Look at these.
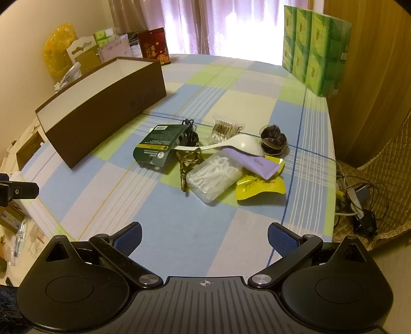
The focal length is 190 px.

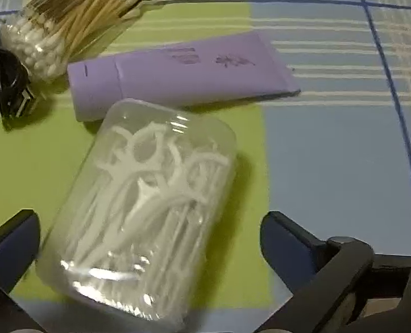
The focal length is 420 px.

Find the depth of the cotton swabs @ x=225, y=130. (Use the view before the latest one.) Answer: 38.2cm
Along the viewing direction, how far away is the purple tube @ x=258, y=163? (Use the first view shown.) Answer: 30.9cm
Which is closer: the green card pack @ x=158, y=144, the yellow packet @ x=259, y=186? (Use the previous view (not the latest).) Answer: the yellow packet
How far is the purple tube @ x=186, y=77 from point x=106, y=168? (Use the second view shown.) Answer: 6.1cm
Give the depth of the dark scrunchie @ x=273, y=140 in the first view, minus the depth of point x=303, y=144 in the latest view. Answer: 13.8cm
